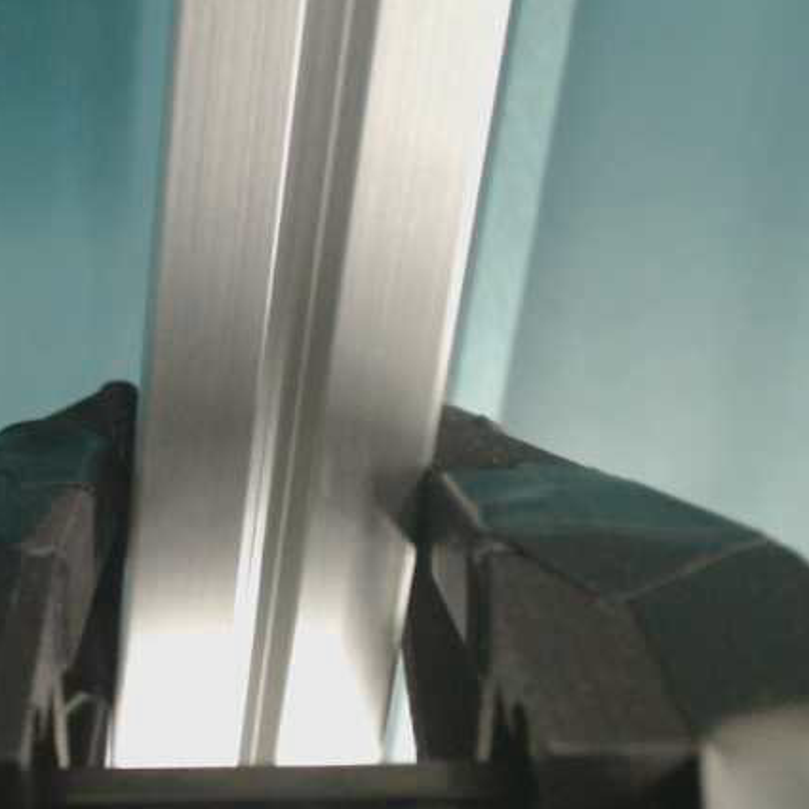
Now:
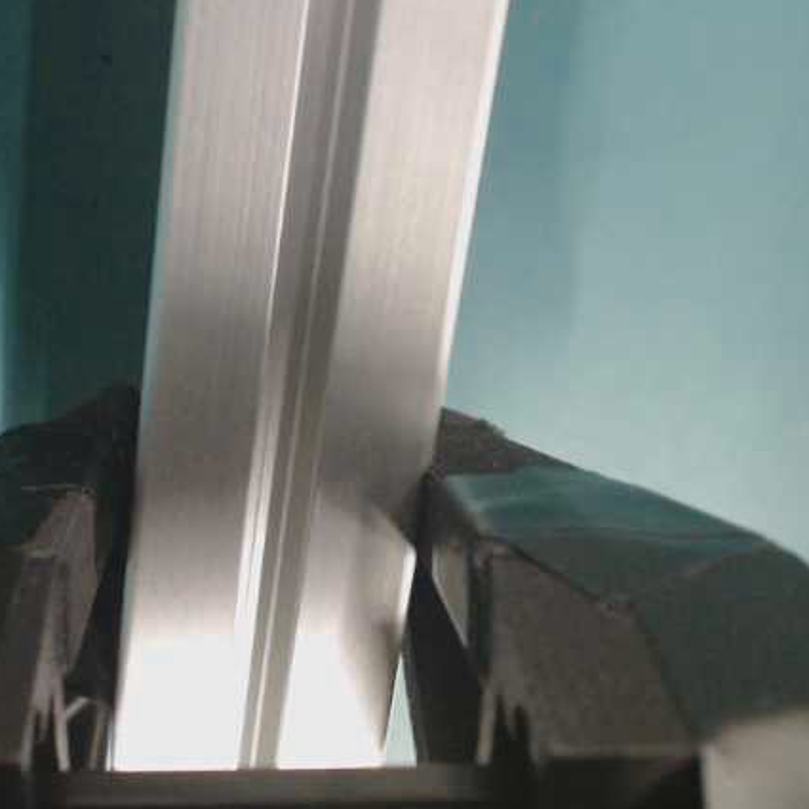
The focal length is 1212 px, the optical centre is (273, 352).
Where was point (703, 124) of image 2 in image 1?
[686, 73]
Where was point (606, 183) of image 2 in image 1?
[628, 109]
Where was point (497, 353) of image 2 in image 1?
[561, 211]
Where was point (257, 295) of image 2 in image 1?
moved
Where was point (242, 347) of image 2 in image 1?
moved
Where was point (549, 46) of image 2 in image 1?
[595, 27]
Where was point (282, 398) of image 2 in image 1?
moved
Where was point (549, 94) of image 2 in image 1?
[594, 55]
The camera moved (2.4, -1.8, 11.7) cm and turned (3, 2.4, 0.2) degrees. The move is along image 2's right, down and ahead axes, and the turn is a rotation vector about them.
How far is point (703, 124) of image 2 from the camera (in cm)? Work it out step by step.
In image 1: (686, 73)
Lens distortion: small
Corrected for the turn = (686, 73) rotated by (-3, -2.4, -0.2) degrees = (625, 141)
Disparity in x = 625 − 703 = -78 px
Pixels from centre = 625 − 273 = 352 px
Depth = (focal length × move right − pixels from centre × move ahead) ÷ disparity = (1212 × 2.4 − 352 × 11.7) ÷ (-78) = (2908.8 − 4118.4) ÷ (-78) = -1209.6 ÷ (-78) = 15.5 cm
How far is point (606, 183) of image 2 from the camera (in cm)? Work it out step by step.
In image 1: (628, 109)
Lens distortion: small
Corrected for the turn = (628, 109) rotated by (-3, -2.4, -0.2) degrees = (570, 176)
Disparity in x = 570 − 606 = -36 px
Pixels from centre = 570 − 273 = 297 px
Depth = (focal length × move right − pixels from centre × move ahead) ÷ disparity = (1212 × 2.4 − 297 × 11.7) ÷ (-36) = (2908.8 − 3474.9) ÷ (-36) = -566.1 ÷ (-36) = 15.7 cm
